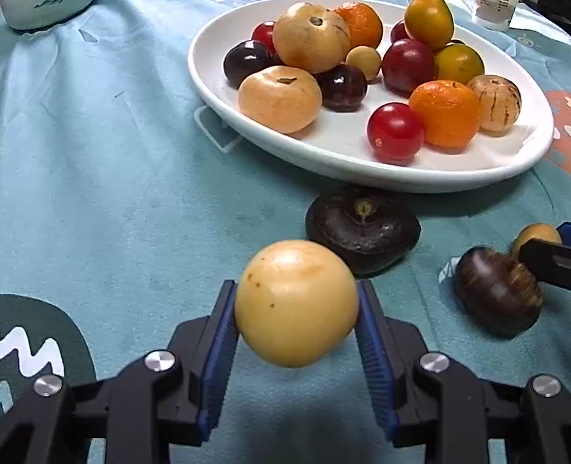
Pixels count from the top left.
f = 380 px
Of pixel <88, 415> and pixel <25, 234>, which one is farther from the camera?
A) pixel <25, 234> B) pixel <88, 415>
-> A) pixel <25, 234>
In terms of distance to the camera, which is greater: pixel <25, 237> or pixel <188, 20>?
A) pixel <188, 20> B) pixel <25, 237>
-> A) pixel <188, 20>
So how far is pixel <44, 177> from pixel <154, 374>?
A) 9.4 centimetres B) 17.4 centimetres
-> B) 17.4 centimetres
